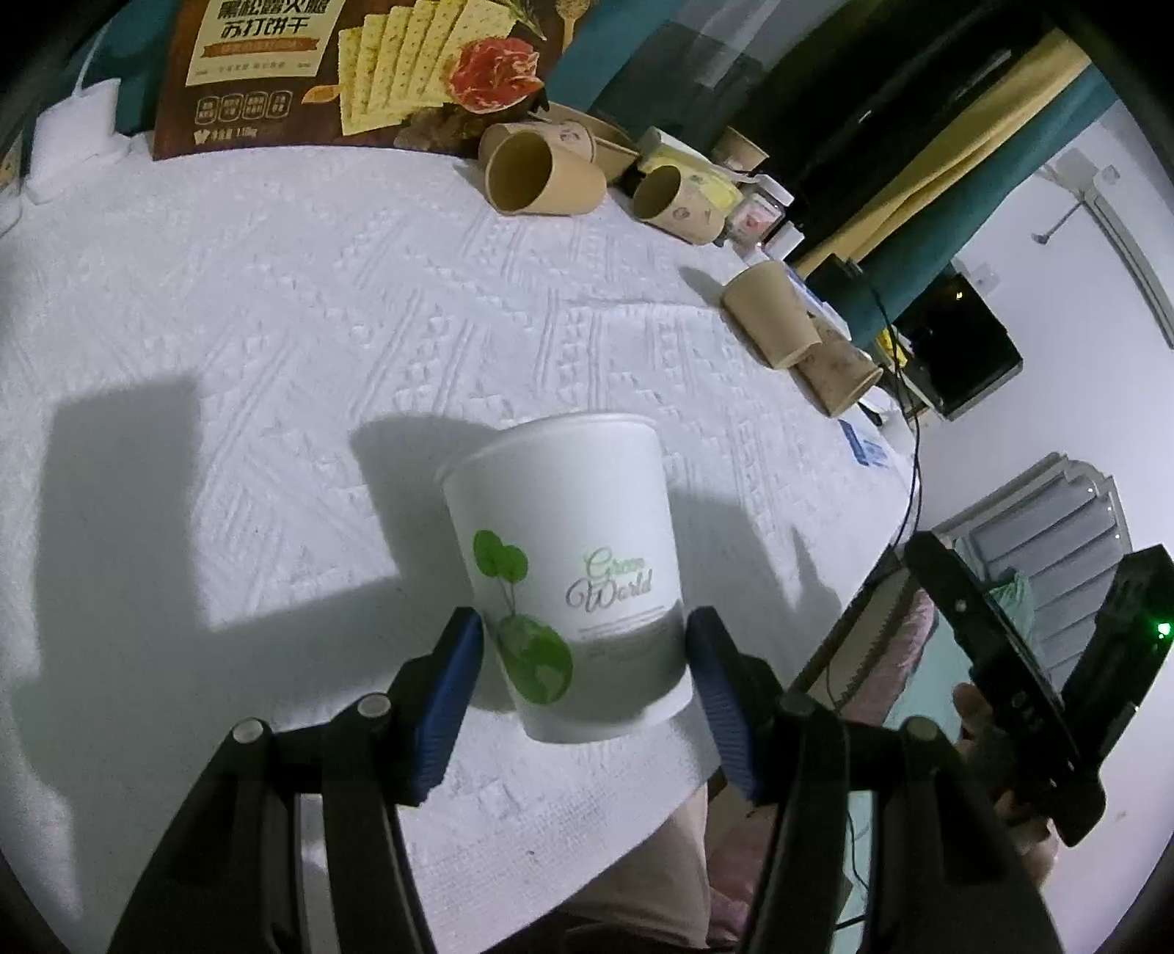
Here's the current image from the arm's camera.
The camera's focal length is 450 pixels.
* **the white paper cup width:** 5.4 cm
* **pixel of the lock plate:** No lock plate in view
